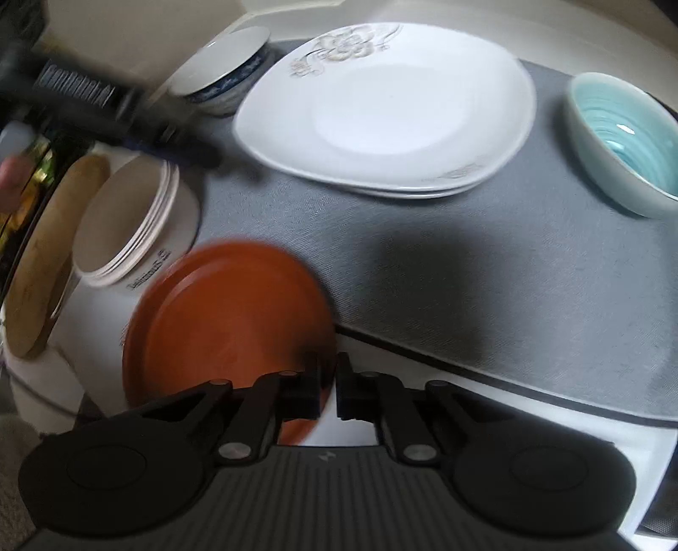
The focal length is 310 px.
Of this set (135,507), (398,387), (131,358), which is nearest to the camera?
(135,507)

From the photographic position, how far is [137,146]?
0.13 metres

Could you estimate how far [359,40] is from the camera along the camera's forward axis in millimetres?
229

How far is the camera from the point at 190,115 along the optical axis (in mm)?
305

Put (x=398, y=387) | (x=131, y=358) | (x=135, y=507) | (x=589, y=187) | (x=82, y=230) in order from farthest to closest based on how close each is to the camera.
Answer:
1. (x=82, y=230)
2. (x=131, y=358)
3. (x=589, y=187)
4. (x=398, y=387)
5. (x=135, y=507)

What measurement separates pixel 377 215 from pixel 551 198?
110 millimetres

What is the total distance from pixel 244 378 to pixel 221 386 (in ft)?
0.29

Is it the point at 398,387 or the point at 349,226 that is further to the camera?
the point at 349,226

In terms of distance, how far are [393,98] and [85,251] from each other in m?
0.29

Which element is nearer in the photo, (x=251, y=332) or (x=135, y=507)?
(x=135, y=507)

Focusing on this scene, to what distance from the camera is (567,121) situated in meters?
0.15

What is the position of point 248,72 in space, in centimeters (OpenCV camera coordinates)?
(-7.7, -20.1, 24.3)

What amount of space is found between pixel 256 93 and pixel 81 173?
0.37 metres

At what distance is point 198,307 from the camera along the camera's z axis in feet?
0.62

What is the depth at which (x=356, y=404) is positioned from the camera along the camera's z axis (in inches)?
3.68

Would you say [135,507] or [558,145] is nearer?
[135,507]

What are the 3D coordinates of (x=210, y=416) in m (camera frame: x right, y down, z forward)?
(-0.030, 0.033, 0.069)

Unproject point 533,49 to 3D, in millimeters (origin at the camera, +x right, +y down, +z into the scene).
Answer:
(198, -228, 192)

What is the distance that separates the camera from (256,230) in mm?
207

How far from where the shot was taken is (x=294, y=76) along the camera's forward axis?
0.23m

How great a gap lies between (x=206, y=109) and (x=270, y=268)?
0.21m

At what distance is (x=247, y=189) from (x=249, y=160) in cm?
3.2

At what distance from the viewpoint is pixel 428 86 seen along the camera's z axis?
0.20 m
